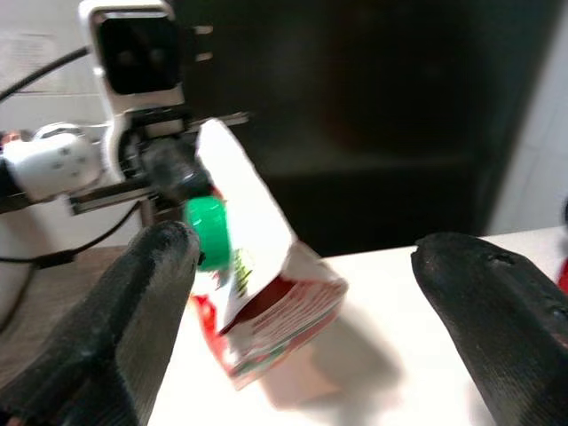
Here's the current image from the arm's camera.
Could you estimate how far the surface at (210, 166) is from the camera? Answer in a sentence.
The camera sees the surface at (210, 166) at a depth of 14.1 cm.
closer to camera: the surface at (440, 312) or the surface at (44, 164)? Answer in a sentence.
Of the surface at (440, 312) and the surface at (44, 164), the one in front from the camera's view is the surface at (440, 312).
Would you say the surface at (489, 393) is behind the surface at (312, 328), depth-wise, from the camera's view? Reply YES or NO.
NO
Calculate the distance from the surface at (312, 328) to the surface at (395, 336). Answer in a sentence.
The straight-line distance between the surface at (312, 328) and the surface at (395, 336) is 12.2 cm.
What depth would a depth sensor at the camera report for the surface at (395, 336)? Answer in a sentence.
Looking through the camera, the surface at (395, 336) is about 26.7 cm away.
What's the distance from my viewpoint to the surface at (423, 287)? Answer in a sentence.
Measured from the camera, the surface at (423, 287) is 9.5 cm away.
